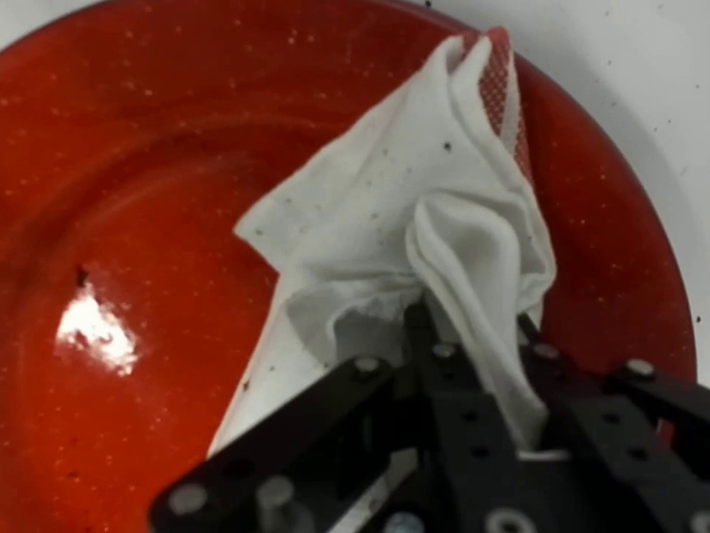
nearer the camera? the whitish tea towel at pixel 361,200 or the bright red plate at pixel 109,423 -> the whitish tea towel
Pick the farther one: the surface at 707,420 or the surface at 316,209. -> the surface at 316,209
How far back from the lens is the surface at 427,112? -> around 140 mm
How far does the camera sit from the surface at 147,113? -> around 159 mm
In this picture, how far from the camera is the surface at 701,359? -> around 195 mm
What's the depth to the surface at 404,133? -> around 143 mm
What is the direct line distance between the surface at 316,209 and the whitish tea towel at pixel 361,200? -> around 16 mm
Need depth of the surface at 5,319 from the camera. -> around 177 mm
